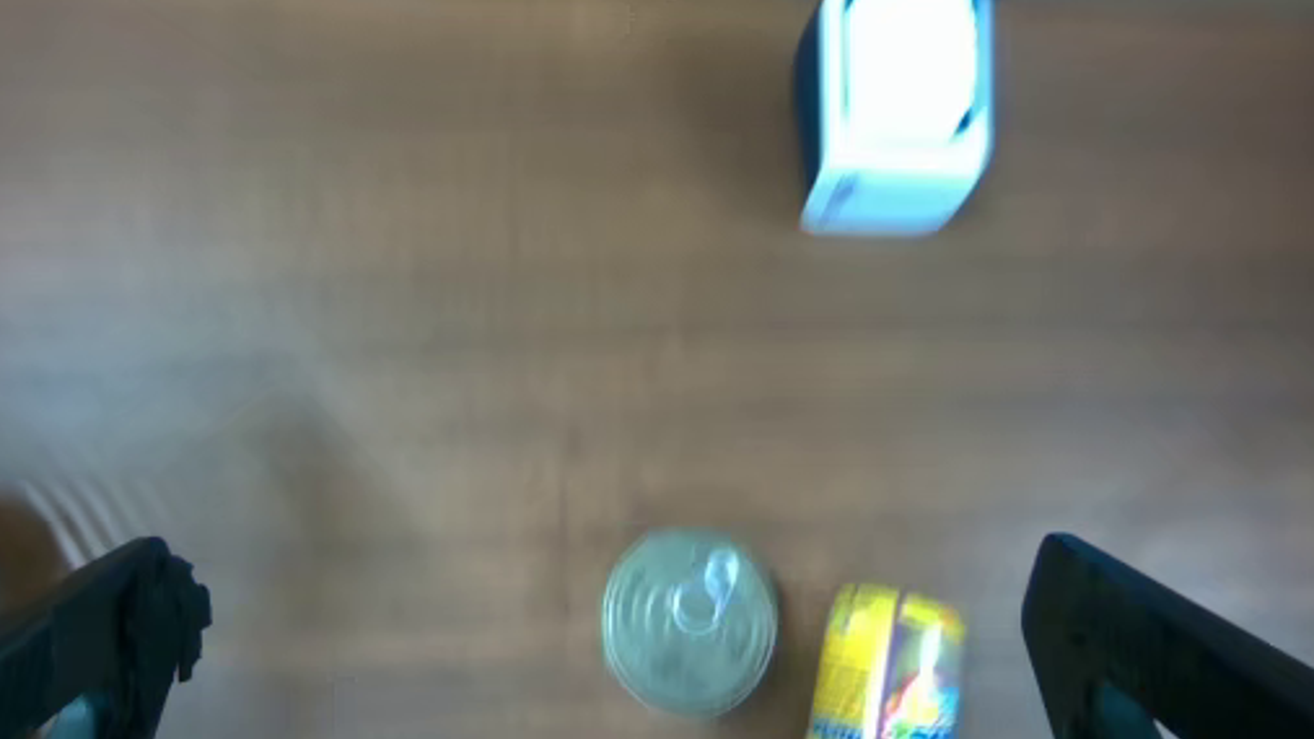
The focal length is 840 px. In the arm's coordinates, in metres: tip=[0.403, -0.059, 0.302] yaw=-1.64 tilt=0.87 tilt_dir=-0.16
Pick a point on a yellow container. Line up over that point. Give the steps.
Yellow container: pixel (892, 657)
Spot straight below the gripper: (530, 632)
Gap right in the picture: about 0.147 m
Gap up in the picture: about -0.009 m
Picture right, in the arm's axes = (cos(yaw), sin(yaw)) = (cos(-1.64), sin(-1.64)) = (-0.069, -0.998)
Picture up, in the arm's axes = (-sin(yaw), cos(yaw)) = (0.998, -0.069)
Move = gap right * picture right + gap up * picture up = 0.147 * (-0.069, -0.998) + (-0.009) * (0.998, -0.069) = (-0.019, -0.146) m
Goal = tip + move = (0.403, -0.059) + (-0.019, -0.146) = (0.384, -0.205) m
Length of the move = sqrt((-0.019)^2 + (-0.146)^2) = 0.147 m
Lined up before moving (within 0.02 m)? 0.147 >= 0.02, so no
